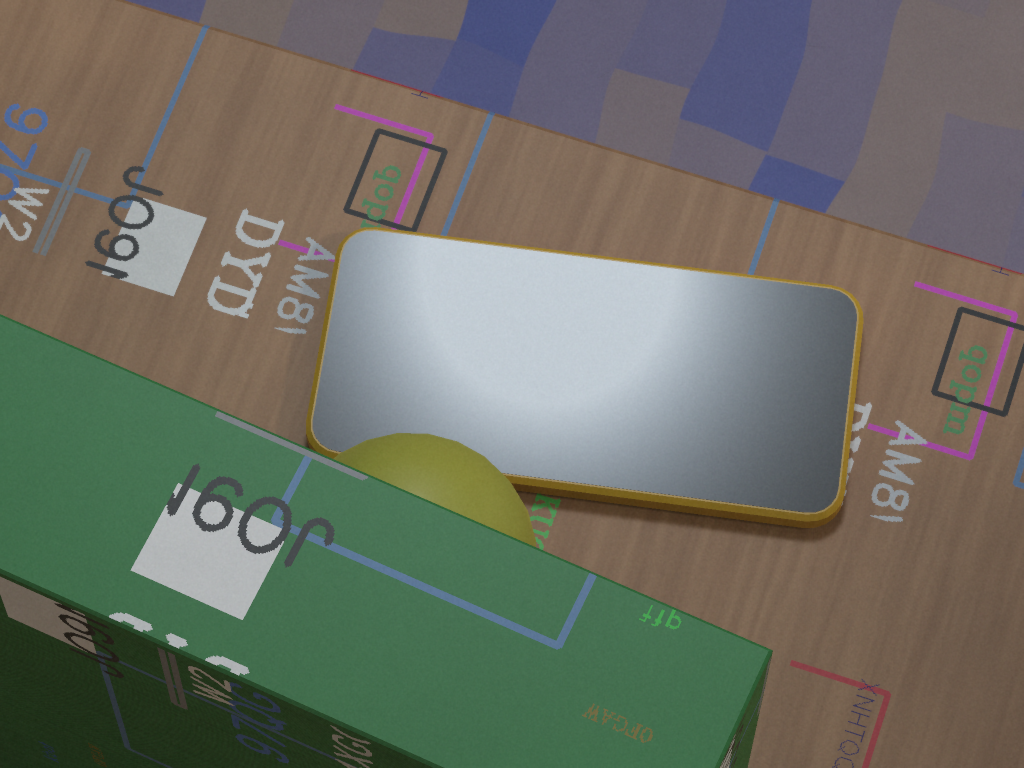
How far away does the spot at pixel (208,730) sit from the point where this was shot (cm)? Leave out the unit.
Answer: 82.7
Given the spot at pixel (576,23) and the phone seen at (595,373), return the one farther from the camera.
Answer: spot at pixel (576,23)
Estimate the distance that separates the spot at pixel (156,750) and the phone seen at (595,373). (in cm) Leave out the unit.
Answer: 19.6
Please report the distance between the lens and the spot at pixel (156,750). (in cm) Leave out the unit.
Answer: 86.5
